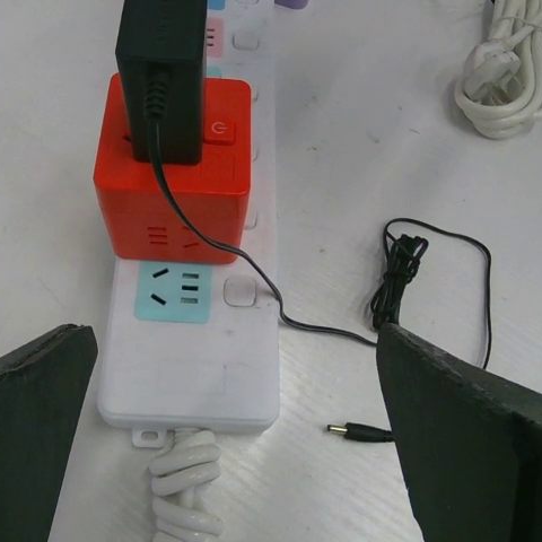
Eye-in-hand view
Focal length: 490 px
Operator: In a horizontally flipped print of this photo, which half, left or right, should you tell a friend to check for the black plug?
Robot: right
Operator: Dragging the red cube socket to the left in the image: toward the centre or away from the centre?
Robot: away from the centre
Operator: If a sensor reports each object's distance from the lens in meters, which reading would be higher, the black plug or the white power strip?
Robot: the white power strip
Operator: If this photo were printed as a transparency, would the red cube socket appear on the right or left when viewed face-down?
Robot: right
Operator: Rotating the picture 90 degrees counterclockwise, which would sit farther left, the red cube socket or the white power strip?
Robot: the red cube socket
